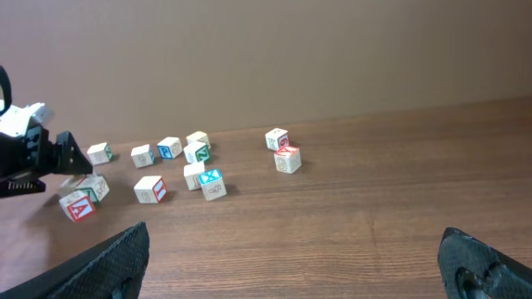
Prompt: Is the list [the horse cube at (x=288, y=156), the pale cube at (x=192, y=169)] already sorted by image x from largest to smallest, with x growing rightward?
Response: Yes

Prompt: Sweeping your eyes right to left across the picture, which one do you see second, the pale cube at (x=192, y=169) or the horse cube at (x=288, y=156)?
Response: The pale cube

